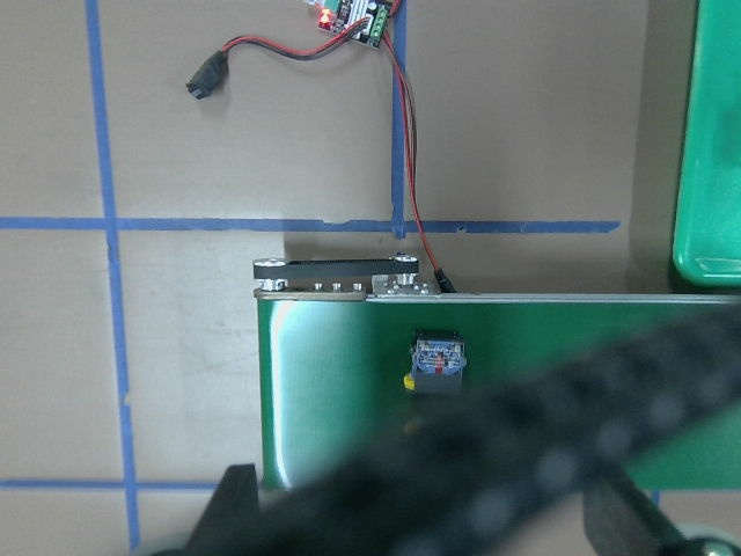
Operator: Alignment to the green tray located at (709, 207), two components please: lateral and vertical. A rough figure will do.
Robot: 27 centimetres to the right / 8 centimetres up
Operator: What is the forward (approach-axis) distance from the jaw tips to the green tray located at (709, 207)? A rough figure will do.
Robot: about 30 centimetres
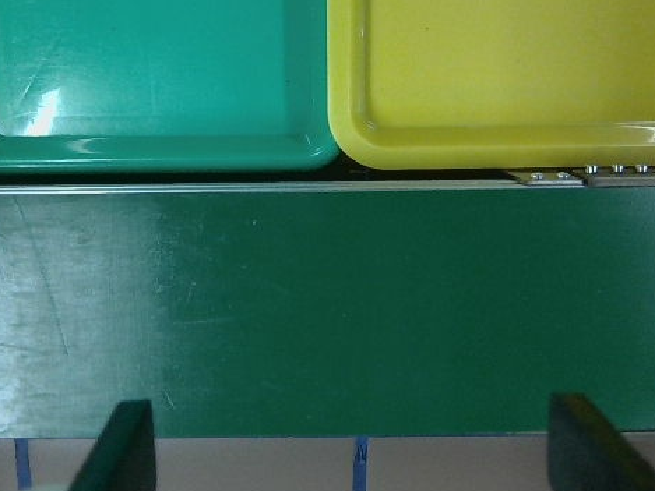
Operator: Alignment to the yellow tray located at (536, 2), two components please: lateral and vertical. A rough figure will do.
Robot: 14 centimetres to the right / 14 centimetres up
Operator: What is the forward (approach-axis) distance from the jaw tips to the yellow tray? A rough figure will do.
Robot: about 27 centimetres
